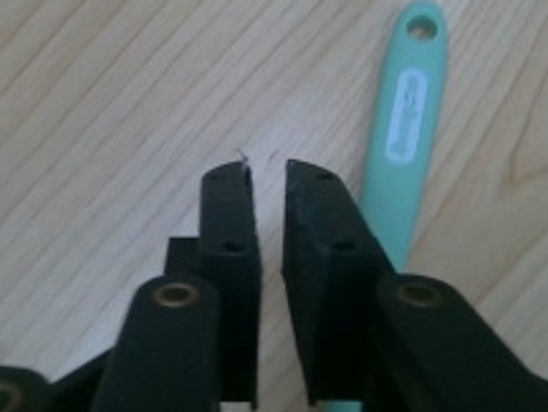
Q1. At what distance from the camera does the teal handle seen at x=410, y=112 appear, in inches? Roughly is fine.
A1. About 5 inches

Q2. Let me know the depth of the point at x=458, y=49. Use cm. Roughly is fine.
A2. About 15 centimetres

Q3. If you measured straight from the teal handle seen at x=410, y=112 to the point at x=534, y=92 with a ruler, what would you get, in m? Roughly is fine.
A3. About 0.03 metres

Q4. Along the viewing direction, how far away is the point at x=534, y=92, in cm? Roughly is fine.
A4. About 15 centimetres

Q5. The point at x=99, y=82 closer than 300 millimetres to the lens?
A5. Yes

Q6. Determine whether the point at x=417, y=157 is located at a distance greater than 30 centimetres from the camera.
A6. No

